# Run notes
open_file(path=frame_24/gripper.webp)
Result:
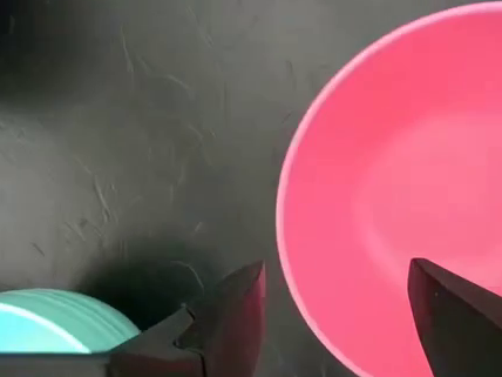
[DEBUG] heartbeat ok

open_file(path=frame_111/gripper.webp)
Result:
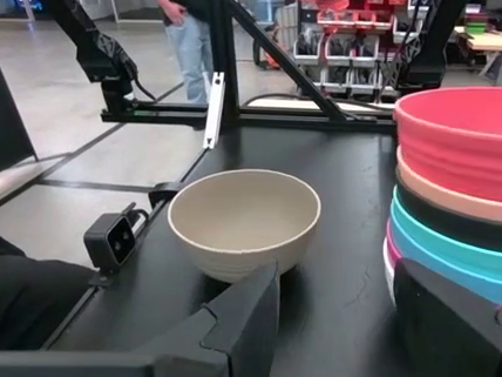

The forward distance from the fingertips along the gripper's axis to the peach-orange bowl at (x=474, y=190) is 108 millimetres.
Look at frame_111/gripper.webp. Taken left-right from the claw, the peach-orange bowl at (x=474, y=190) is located 88 millimetres right.
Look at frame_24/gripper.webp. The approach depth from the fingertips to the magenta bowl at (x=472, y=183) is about 91 millimetres.
